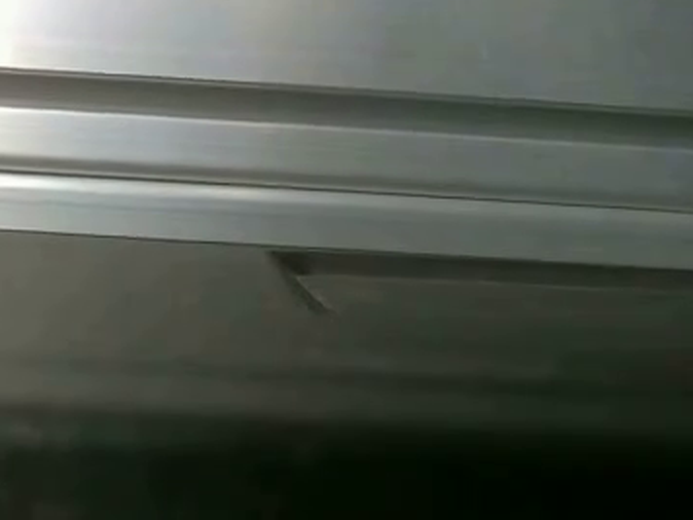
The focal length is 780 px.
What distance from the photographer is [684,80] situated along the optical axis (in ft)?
0.669

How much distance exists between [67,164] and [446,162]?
0.342 ft

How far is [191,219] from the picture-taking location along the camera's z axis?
211mm

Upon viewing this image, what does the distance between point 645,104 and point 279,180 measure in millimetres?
96

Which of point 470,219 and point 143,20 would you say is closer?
point 143,20

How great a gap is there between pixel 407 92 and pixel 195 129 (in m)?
0.058

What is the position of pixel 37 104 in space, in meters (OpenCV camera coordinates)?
(-0.083, -0.042, 0.198)

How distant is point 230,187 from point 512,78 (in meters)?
0.079

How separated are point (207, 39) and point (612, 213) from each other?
0.400 feet

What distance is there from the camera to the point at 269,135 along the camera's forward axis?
0.687 ft

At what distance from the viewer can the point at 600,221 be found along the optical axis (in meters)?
0.225

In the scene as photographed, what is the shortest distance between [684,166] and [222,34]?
133 millimetres

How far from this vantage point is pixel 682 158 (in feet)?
0.737

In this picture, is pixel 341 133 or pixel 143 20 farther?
pixel 341 133

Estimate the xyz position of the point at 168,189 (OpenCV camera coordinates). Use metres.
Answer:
(-0.049, -0.019, 0.207)

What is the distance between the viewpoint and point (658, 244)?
23.0 cm

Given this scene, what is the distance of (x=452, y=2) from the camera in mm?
195

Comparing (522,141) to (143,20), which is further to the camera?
(522,141)

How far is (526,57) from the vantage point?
0.650 feet

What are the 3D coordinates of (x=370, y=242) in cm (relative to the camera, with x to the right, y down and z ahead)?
(0.6, -0.5, 22.0)

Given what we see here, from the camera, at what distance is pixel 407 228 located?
0.221 m
